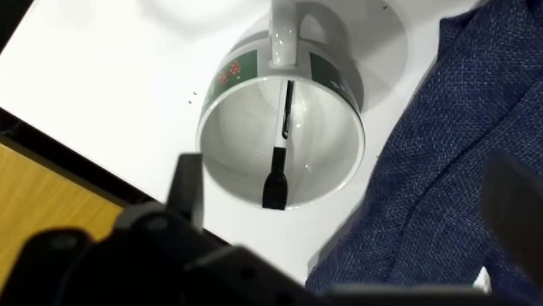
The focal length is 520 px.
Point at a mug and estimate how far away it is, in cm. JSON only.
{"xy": [282, 59], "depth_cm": 34.7}
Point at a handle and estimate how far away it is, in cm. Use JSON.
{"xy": [285, 25], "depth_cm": 34.8}
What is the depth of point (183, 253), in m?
0.104
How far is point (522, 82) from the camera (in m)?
0.398
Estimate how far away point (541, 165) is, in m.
0.416
